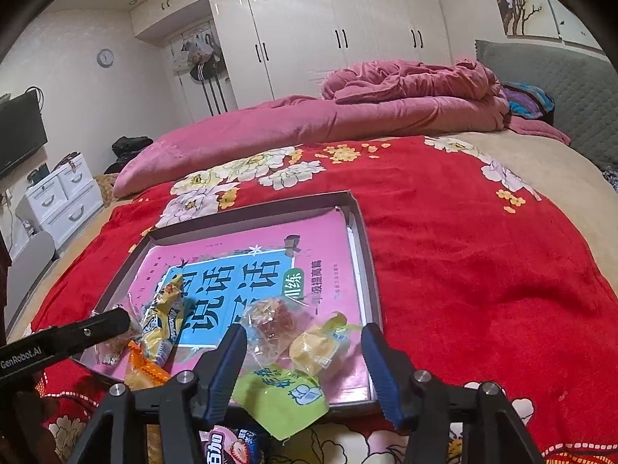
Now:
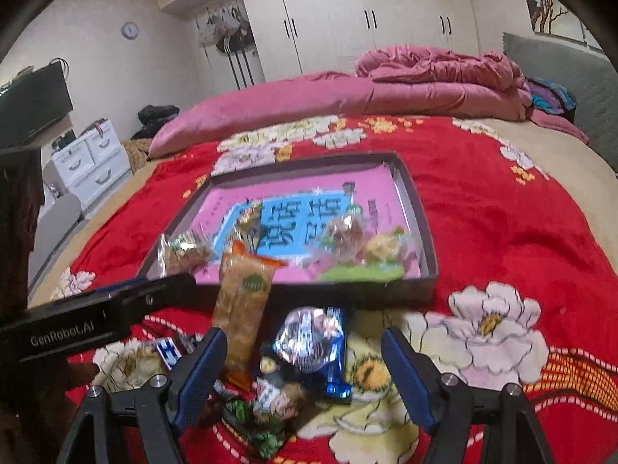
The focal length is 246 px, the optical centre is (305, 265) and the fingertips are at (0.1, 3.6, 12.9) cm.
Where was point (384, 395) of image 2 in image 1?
out of view
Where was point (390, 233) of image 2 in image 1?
[324, 327]
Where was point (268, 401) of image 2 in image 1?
out of view
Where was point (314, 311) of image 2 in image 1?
[225, 433]
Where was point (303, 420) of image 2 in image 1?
out of view
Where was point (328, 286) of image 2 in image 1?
[237, 409]
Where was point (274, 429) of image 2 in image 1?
out of view
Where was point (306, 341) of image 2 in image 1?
out of view
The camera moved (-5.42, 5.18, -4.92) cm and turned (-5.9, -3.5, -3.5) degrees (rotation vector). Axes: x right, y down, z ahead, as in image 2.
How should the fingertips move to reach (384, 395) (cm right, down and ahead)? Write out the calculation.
In image 1: out of view, so can't triangulate
Depth ≈ 13.6 cm
Right of the camera ≈ 5.1 cm
Down from the camera ≈ 8.4 cm
From the fingertips = (right, down, depth) - fingertips = (5.1, 8.4, 13.6) - (0.1, 3.6, 12.9) = (5.0, 4.8, 0.7) cm
Would the fingertips close on that exact spot? no
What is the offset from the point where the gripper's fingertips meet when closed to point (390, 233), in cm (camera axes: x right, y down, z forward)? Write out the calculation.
In image 1: (324, 327)
Lens distortion: small
Corrected for the turn = (324, 327) rotated by (5.9, 3.5, 3.5) degrees = (336, 302)
Parallax in y = 302 - 233 = 69 px
Pixels from centre = 302 - 265 = 37 px
Depth = (focal length · move down - pixels from centre · move ahead) / parallax = (246 · 5.18 - 37 · (-4.92)) / 69 = (1274.28 - (-182.04)) / 69 = 1456.32 / 69 = 21.1 cm
Right of the camera ≈ 7.6 cm
Down from the camera ≈ -2.9 cm
From the fingertips = (right, down, depth) - fingertips = (7.6, -2.9, 21.1) - (0.1, 3.6, 12.9) = (7.5, -6.5, 8.2) cm
Would the fingertips close on that exact spot? no
